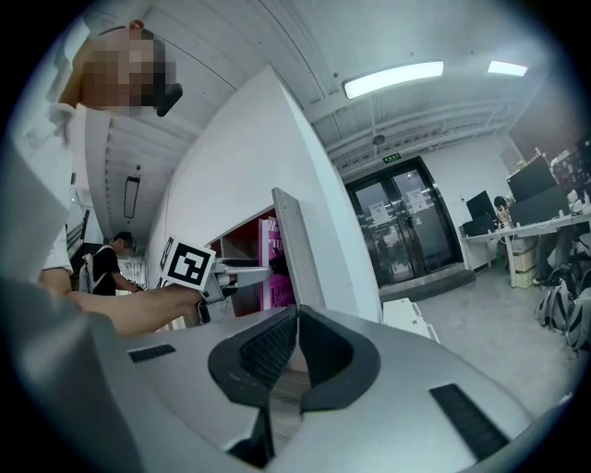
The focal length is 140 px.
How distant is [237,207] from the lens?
2.087 feet

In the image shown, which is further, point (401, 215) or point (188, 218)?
point (401, 215)

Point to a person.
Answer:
(114,255)

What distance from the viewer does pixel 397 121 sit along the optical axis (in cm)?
141.8

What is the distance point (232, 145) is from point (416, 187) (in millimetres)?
3259

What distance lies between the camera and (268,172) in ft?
1.85

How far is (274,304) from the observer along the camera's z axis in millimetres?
308

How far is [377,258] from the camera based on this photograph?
2615 mm

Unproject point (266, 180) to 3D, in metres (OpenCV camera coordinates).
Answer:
(-0.135, -0.236, 0.565)

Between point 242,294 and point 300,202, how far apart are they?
378mm

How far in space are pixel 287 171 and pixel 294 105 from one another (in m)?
0.60

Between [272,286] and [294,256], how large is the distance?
88 mm

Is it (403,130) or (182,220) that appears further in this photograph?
(403,130)

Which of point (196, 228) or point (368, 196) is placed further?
point (368, 196)

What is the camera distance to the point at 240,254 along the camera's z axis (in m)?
0.50

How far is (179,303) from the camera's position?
0.598 feet

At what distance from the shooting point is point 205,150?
0.98m

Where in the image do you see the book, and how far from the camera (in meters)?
(278,294), 0.322 meters

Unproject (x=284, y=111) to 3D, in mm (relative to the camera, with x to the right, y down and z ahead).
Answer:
(-67, -636, 569)
